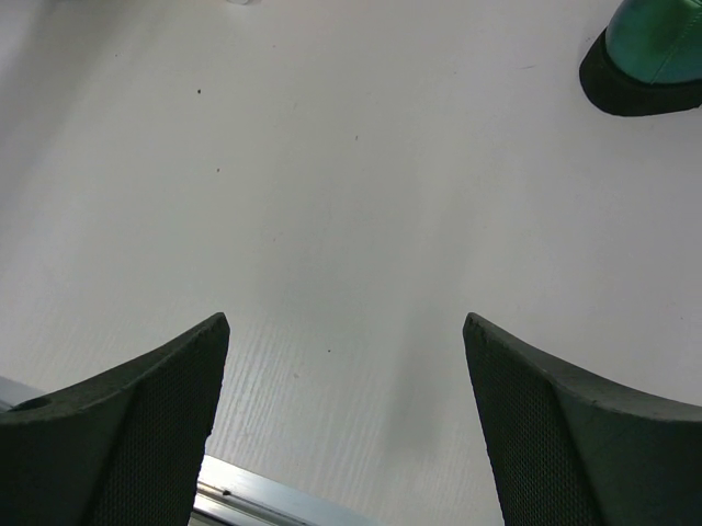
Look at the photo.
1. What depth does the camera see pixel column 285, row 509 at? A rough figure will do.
27 cm
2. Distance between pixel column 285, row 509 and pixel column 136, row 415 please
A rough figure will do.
22 cm
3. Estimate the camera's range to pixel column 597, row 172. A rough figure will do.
33 cm
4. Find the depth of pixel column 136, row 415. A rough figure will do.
9 cm
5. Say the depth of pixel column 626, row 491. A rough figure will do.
6 cm
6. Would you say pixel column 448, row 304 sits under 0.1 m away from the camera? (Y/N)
N
